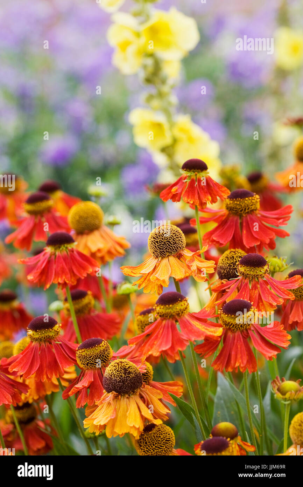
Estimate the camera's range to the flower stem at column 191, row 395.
Depth: 374 mm.
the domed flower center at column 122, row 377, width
About 19 mm, judging by the image.
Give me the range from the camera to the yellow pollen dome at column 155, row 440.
Approximately 379 mm.
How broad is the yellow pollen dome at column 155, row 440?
20 mm wide.
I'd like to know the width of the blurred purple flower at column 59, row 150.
I'd estimate 44 mm.
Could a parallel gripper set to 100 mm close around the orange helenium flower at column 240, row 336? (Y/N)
Y
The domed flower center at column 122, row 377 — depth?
It's 368 mm away.
